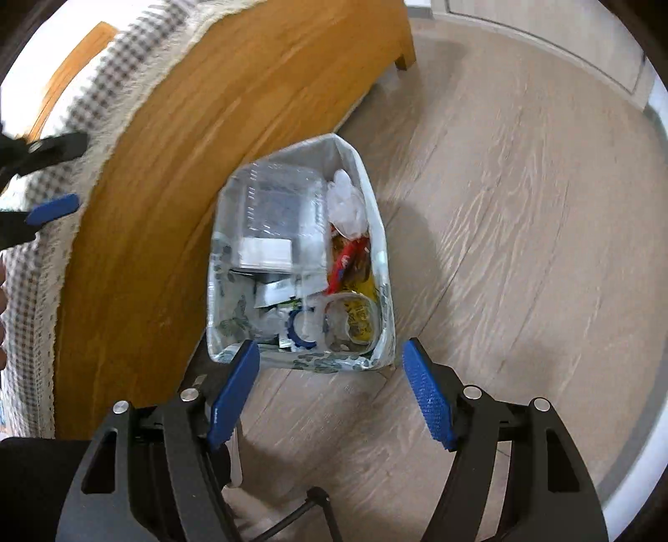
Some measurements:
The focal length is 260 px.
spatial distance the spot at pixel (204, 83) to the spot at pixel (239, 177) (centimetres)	15.4
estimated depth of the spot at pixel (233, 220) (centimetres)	34.2
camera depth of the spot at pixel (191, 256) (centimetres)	35.3
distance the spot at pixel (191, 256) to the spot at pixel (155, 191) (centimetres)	12.5
